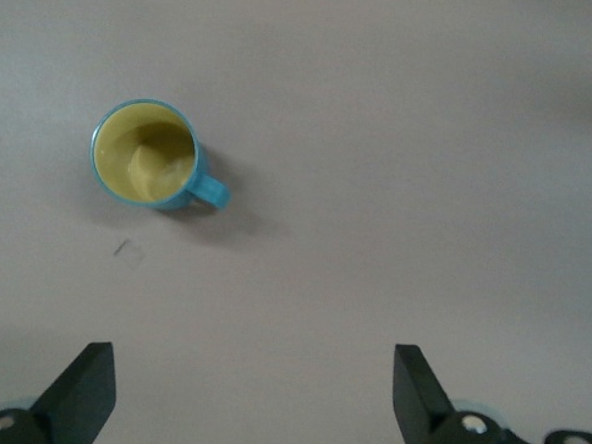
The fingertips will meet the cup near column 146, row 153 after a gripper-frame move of 12 centimeters to the left, 7 centimeters up and 29 centimeters forward.
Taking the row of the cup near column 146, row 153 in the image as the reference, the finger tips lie below it.
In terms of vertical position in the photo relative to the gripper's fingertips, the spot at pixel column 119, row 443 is further down.
